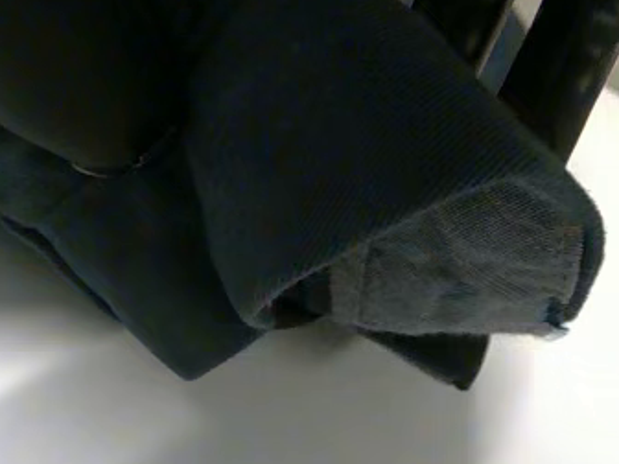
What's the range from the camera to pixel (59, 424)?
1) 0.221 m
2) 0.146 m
2
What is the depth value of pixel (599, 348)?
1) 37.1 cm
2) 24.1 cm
2
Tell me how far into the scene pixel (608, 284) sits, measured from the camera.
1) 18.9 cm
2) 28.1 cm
2
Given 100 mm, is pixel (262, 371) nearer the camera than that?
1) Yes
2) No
2
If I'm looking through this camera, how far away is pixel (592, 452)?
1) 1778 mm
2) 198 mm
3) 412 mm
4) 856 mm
2
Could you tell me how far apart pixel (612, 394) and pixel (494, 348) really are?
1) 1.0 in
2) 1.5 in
2
